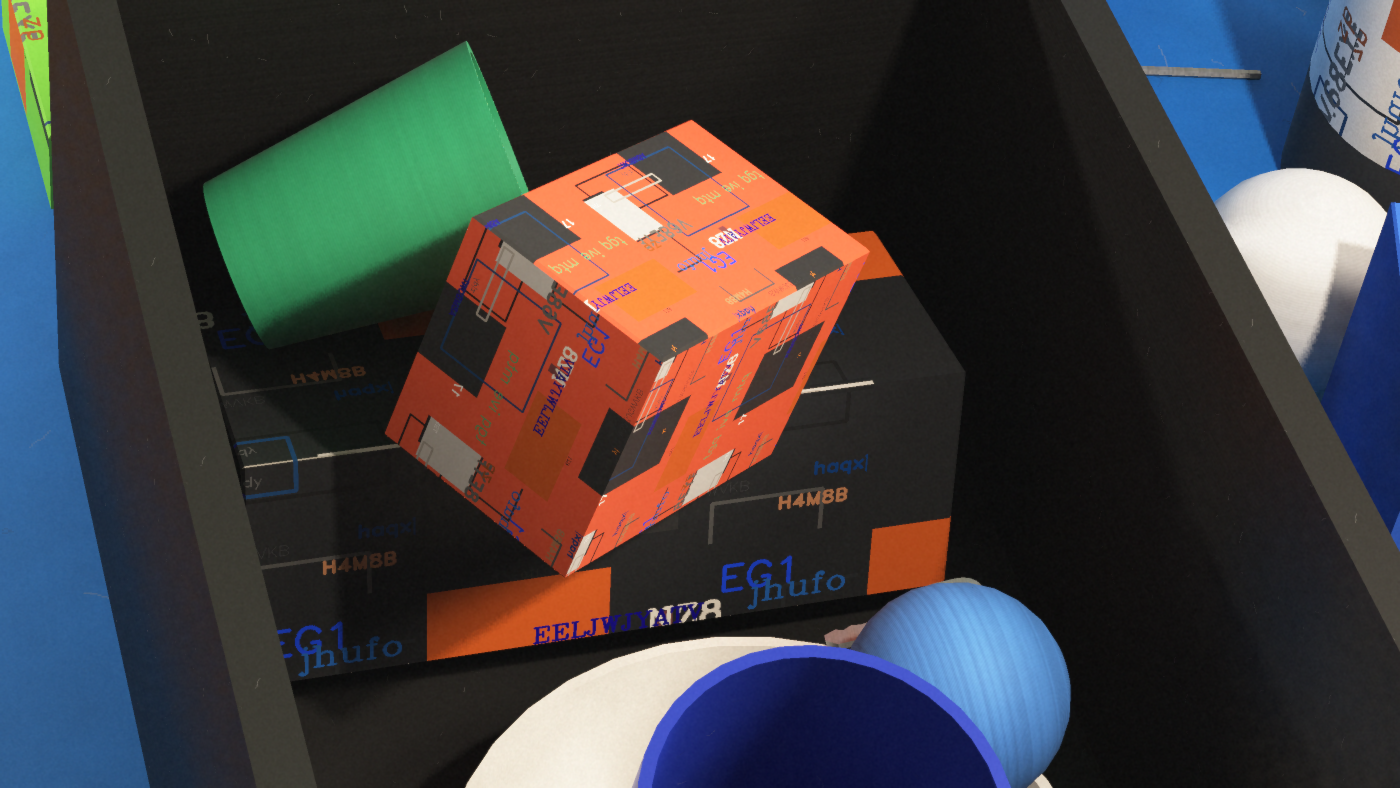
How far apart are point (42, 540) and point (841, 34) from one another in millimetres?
261

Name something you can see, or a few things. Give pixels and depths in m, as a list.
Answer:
- cup (364, 204): 0.877 m

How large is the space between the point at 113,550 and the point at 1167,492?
27.5 cm

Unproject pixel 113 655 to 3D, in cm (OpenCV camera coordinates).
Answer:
(-15.7, 7.0, 93.4)

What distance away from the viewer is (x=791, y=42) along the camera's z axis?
972mm

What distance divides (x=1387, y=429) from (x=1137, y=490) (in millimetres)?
90

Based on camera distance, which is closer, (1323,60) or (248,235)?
(248,235)

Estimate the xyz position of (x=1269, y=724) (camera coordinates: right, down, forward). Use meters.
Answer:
(0.135, 0.078, 0.830)

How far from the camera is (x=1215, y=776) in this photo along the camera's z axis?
86.5 cm

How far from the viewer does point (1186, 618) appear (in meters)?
0.870

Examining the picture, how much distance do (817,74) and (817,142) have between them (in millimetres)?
27

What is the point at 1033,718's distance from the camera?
84.2 cm

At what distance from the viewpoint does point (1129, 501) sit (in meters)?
0.896

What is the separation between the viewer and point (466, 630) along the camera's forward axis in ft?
3.010

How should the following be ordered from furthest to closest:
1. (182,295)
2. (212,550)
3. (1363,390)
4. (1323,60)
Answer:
(1323,60) > (1363,390) > (182,295) > (212,550)

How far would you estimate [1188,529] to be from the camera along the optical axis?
86.2 centimetres

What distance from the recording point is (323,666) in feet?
2.985

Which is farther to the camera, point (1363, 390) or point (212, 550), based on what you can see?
point (1363, 390)
